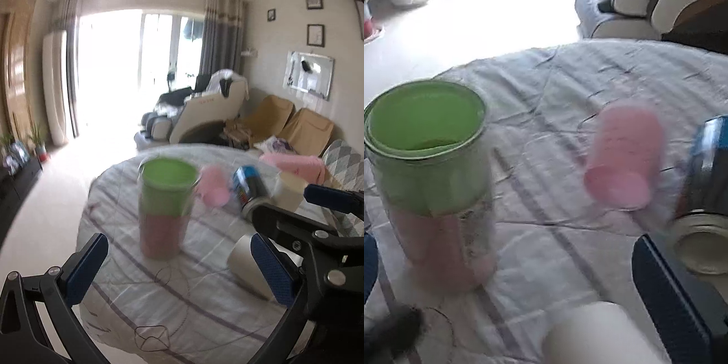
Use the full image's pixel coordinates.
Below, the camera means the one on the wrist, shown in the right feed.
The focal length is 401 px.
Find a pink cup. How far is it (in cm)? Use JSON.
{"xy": [624, 157], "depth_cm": 26.8}
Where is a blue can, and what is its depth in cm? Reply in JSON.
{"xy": [721, 189], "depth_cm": 22.5}
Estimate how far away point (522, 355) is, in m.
0.21
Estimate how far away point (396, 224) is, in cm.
21.7
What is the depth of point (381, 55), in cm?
202.9
